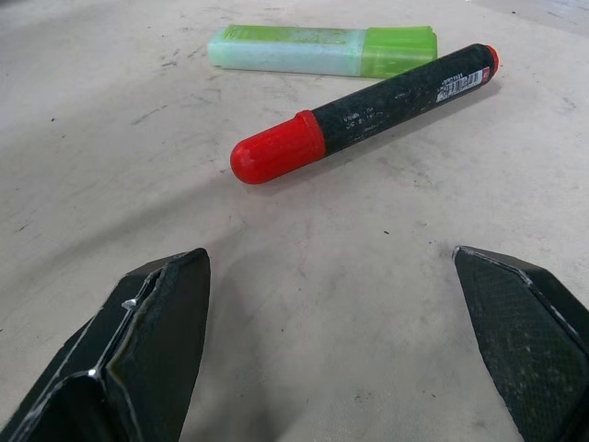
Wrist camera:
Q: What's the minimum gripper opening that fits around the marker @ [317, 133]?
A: 1.7 cm
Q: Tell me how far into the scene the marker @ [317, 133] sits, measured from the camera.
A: 12.6 cm
